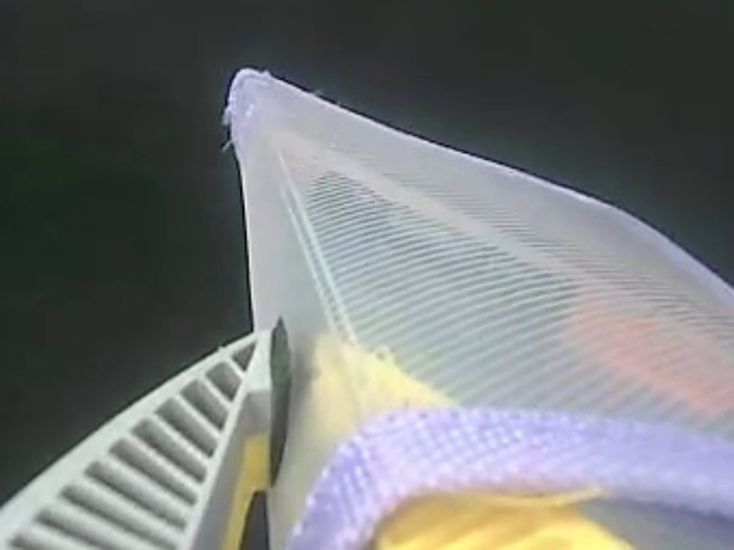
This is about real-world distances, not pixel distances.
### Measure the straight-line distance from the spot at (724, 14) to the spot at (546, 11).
About 3.0in.

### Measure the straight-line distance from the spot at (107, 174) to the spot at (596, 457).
About 9.8in.

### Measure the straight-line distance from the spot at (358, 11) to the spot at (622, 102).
About 4.1in.

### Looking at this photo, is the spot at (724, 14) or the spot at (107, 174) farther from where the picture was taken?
The spot at (724, 14).

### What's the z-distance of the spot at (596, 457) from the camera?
About 3.9in.

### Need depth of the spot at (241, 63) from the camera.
About 13.3in.

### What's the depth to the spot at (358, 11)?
About 13.8in.

